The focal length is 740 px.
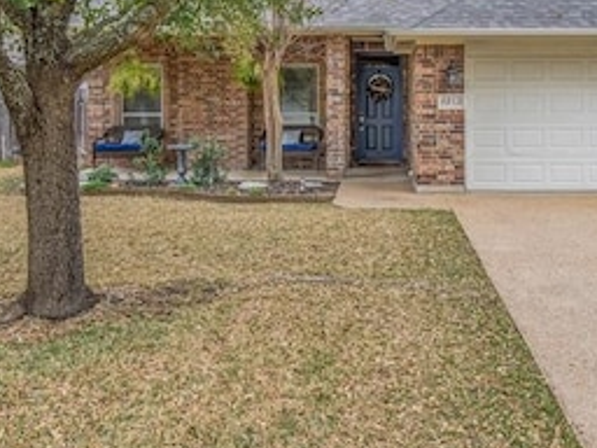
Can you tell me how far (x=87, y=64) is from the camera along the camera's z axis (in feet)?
15.7

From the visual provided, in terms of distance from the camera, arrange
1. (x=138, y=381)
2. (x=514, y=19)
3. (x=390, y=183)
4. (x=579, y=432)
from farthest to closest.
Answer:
1. (x=390, y=183)
2. (x=514, y=19)
3. (x=138, y=381)
4. (x=579, y=432)

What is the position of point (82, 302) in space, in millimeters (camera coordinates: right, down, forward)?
(-1448, 499, 5338)

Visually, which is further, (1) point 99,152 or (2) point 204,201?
(1) point 99,152

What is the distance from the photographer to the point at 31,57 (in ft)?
15.6

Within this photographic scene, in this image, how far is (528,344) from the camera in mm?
4670

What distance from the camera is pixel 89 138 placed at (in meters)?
14.7

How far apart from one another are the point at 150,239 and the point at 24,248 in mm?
1190

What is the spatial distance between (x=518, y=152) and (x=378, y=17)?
362 cm

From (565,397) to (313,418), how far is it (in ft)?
4.35

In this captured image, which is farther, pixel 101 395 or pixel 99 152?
pixel 99 152

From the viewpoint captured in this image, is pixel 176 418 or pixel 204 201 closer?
pixel 176 418

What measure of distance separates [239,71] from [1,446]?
9.98 metres

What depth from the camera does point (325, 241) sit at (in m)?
7.77

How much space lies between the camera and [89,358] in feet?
14.8

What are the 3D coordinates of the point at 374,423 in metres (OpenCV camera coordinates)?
(0.37, 0.91, 3.60)

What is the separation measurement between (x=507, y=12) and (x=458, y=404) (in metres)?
8.37

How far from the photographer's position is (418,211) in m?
9.62

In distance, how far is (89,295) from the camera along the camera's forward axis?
5.50 meters

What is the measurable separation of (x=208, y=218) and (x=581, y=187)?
5.78 meters

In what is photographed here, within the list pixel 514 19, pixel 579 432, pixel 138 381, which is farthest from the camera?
pixel 514 19

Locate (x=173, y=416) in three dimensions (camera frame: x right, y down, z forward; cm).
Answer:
(-57, 88, 373)

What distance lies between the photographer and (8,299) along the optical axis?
5.72m
